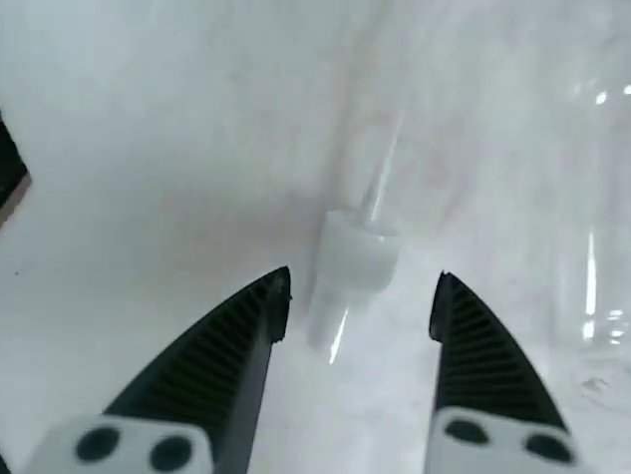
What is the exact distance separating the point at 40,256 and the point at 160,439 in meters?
0.106

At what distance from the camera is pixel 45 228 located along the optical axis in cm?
15.1

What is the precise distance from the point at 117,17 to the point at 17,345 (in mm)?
114

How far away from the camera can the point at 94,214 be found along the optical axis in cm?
15.1

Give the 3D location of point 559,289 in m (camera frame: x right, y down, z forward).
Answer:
(0.089, 0.019, 0.162)

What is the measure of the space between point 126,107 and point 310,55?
61 millimetres

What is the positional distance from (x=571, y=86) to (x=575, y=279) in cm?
6.7

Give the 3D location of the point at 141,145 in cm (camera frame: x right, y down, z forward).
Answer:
(-5.7, -3.0, 14.8)

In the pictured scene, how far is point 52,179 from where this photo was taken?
149 millimetres

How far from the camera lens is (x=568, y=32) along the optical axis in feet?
0.472

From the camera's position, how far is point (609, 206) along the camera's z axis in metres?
0.155

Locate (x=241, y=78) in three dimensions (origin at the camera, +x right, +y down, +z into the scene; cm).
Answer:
(-2.4, -5.1, 14.5)

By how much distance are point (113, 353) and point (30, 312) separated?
0.030m

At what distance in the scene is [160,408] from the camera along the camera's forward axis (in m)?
0.086

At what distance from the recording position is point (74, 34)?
0.462ft

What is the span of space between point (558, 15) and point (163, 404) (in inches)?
6.24

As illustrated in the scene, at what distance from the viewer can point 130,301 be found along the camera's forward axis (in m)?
0.157

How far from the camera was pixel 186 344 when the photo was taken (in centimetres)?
10.1
